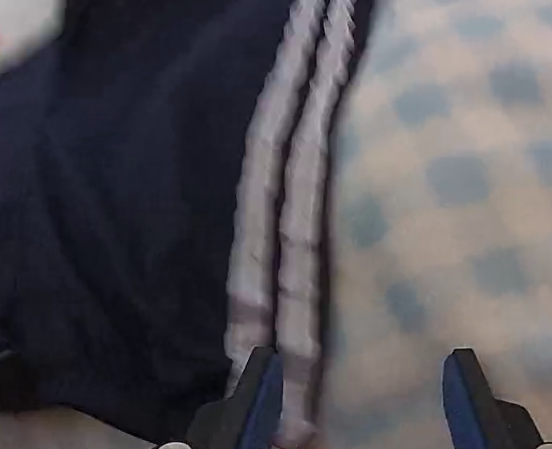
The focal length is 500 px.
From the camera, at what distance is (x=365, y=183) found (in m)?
0.16

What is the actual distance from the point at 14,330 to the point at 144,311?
2.84 inches

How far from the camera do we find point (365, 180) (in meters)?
0.16

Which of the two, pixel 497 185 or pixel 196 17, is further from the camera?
pixel 196 17

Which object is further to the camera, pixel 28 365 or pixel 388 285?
pixel 28 365

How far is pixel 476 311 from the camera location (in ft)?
0.41

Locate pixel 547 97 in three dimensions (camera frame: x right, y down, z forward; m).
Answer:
(0.083, -0.040, 0.132)

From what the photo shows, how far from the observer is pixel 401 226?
144 millimetres

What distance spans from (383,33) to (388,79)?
0.03 meters

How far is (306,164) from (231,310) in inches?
2.14

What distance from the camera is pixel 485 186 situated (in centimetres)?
13.4

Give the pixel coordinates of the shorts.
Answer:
(104, 163)

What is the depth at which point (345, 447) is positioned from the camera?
130 mm

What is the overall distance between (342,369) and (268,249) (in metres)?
0.04

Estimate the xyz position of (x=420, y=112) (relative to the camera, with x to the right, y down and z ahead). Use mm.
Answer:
(47, -38, 156)

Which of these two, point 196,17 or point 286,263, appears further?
point 196,17

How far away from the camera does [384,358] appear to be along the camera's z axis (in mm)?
133

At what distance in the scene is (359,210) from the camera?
153 millimetres
